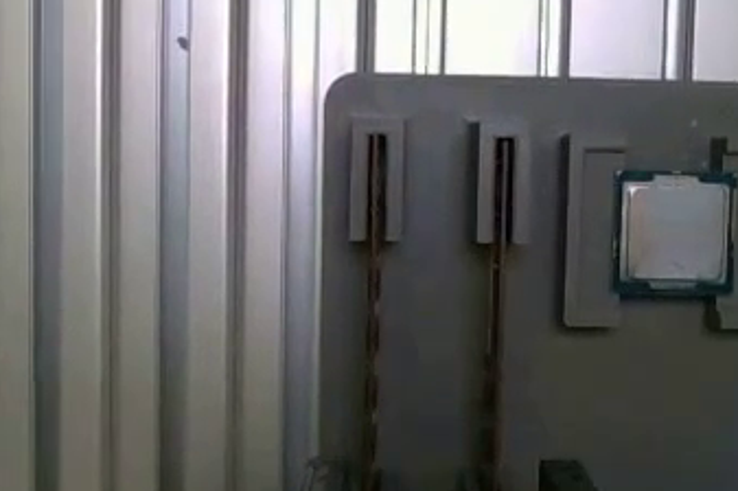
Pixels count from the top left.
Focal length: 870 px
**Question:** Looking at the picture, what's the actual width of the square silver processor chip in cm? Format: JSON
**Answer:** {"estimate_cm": 3.4}

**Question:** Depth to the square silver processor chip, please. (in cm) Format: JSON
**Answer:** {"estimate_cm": 25.5}

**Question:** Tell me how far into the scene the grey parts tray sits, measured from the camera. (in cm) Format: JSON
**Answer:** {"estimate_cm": 27.1}

